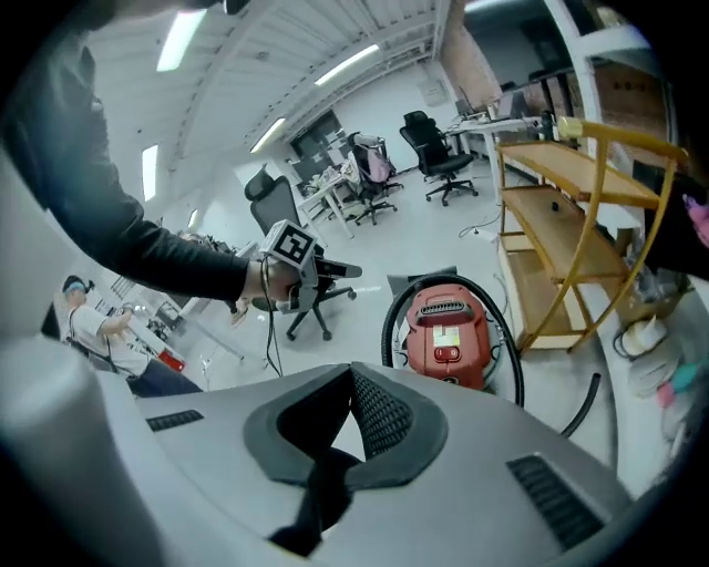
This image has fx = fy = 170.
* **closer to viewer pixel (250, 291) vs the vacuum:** pixel (250, 291)
